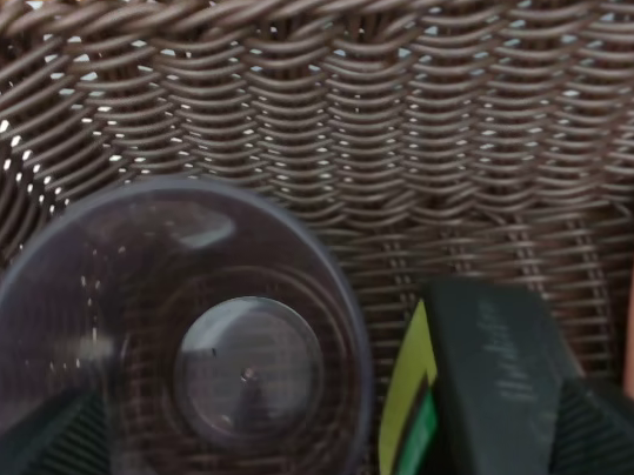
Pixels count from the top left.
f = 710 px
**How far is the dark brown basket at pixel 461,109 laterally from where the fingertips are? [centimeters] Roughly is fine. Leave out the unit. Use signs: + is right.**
4

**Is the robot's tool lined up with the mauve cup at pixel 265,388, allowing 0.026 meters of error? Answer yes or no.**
no

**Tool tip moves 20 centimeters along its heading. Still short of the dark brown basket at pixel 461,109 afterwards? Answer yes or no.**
no

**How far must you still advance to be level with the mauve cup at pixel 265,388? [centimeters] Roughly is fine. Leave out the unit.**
9

